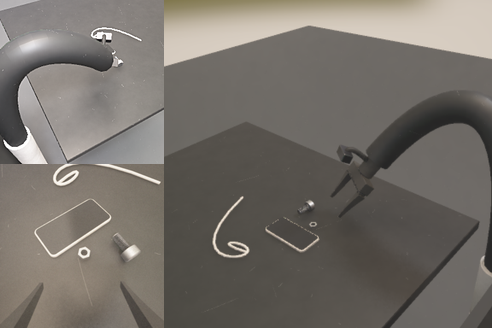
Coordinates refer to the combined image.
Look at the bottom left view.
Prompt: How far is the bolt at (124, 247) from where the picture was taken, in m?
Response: 0.21 metres

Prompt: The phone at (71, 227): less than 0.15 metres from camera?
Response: no

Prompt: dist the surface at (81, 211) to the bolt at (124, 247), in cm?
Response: 12 centimetres

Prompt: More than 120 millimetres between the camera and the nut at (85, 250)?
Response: yes

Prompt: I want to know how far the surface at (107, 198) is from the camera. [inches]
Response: 11 inches

